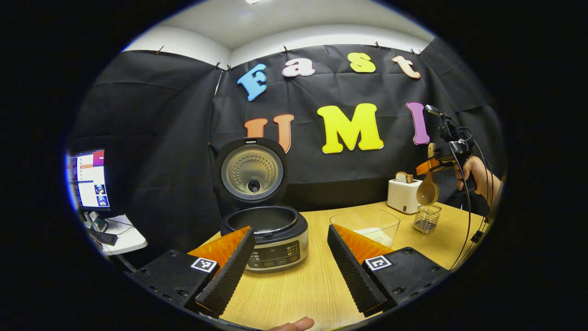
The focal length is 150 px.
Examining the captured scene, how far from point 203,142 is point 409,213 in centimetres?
125.0

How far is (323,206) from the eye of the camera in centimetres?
77.4

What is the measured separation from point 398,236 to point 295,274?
351mm

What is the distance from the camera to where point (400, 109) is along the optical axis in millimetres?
583

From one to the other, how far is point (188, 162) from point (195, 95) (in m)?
0.570

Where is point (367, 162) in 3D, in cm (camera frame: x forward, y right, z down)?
(67.6, 38.2, -2.4)

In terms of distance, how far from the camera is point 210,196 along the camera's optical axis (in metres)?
0.831

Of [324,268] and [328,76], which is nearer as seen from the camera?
[324,268]

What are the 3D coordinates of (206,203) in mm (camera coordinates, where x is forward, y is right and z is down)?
(798, -567, 269)

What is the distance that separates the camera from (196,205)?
742 millimetres

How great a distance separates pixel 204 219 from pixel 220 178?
2.042 ft

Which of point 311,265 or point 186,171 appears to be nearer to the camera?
point 311,265

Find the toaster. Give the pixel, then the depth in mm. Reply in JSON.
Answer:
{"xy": [403, 195], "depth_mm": 498}

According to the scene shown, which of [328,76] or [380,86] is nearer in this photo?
[380,86]

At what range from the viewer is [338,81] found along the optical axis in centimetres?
69.8

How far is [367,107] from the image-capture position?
647mm

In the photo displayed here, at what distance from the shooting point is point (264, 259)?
23.6 centimetres

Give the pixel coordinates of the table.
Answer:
[299,289]

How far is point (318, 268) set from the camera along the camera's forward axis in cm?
27.7
